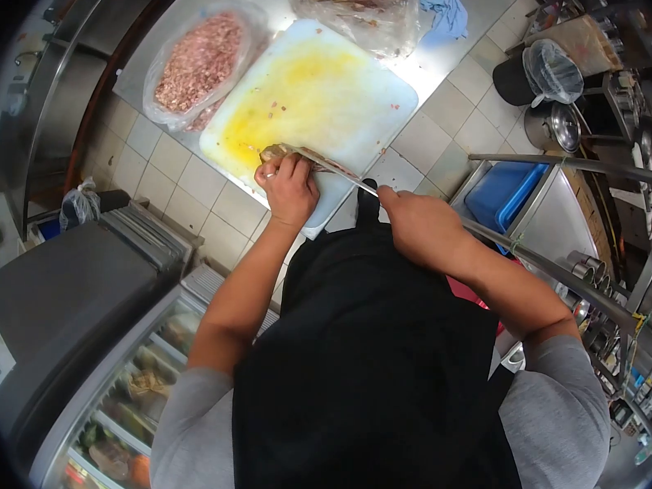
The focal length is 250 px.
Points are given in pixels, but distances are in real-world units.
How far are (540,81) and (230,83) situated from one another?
137.8cm

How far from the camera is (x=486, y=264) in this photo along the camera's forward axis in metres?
0.28

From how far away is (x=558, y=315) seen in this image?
22.9 centimetres

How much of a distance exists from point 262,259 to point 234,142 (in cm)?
26.0

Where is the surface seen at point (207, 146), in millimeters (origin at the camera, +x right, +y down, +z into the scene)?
(-262, -211, 479)

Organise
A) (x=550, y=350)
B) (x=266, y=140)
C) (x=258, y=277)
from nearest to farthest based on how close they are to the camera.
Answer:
(x=550, y=350)
(x=258, y=277)
(x=266, y=140)

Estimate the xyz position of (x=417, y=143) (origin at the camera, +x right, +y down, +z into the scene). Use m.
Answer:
(0.505, -0.563, 1.262)

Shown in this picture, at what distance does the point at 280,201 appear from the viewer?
1.459 feet

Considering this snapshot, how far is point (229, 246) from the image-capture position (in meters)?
1.51

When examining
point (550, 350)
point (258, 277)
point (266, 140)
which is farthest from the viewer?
point (266, 140)

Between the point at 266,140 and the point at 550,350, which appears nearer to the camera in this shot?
the point at 550,350

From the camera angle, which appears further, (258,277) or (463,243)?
(258,277)

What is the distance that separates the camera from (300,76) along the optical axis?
0.44 m

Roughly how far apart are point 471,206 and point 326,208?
977 mm

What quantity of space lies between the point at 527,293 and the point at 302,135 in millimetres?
482

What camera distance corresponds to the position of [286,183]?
43.0 centimetres

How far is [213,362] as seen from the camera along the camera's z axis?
0.863 ft

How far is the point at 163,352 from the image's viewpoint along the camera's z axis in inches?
30.89

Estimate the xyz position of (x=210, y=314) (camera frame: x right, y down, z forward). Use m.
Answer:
(-0.184, 0.109, 0.360)

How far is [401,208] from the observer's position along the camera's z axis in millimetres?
322

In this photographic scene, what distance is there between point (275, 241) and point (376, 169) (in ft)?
3.29

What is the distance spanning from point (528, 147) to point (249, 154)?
168.7cm

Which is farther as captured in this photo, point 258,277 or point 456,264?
point 258,277
